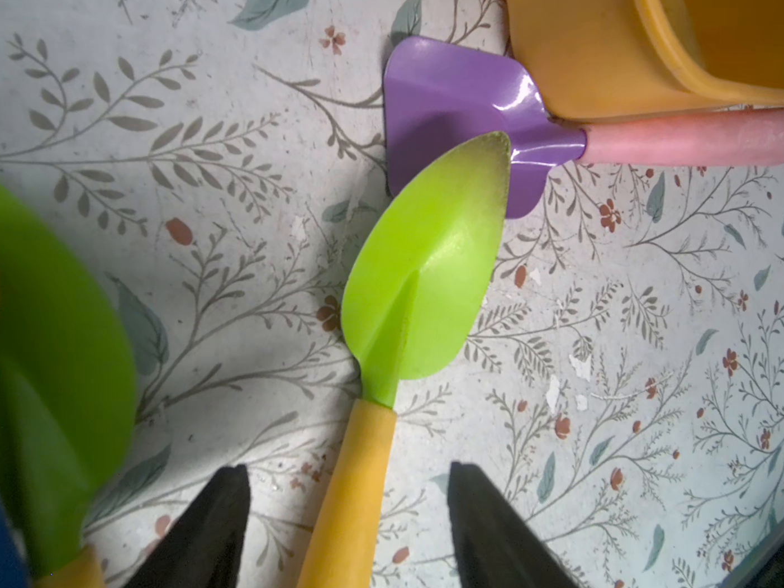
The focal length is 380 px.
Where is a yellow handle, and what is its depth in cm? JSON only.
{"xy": [338, 563], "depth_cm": 11.8}
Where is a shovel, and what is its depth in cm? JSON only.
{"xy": [457, 93], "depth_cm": 16.9}
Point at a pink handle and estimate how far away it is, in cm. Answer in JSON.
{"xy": [759, 135], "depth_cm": 16.8}
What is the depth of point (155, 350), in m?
0.121
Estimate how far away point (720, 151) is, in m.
0.174
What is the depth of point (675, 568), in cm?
23.5
